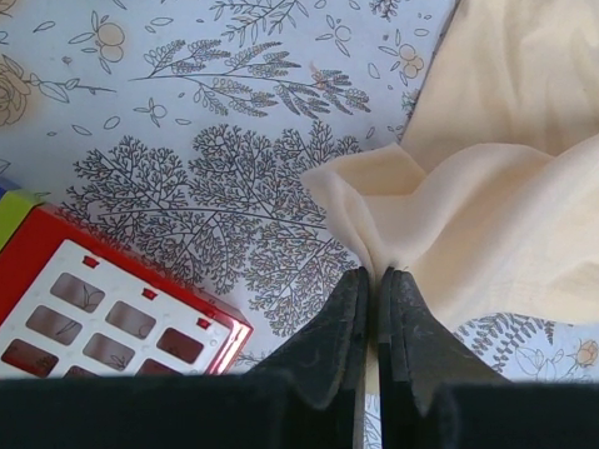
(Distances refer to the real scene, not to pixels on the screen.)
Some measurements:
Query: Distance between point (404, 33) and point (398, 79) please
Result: Approx. 1.0in
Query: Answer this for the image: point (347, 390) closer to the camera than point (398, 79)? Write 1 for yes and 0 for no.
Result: 1
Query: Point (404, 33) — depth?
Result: Approx. 10.9in
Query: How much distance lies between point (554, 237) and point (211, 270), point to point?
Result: Approx. 7.4in
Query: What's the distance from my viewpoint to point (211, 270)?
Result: Approx. 10.4in
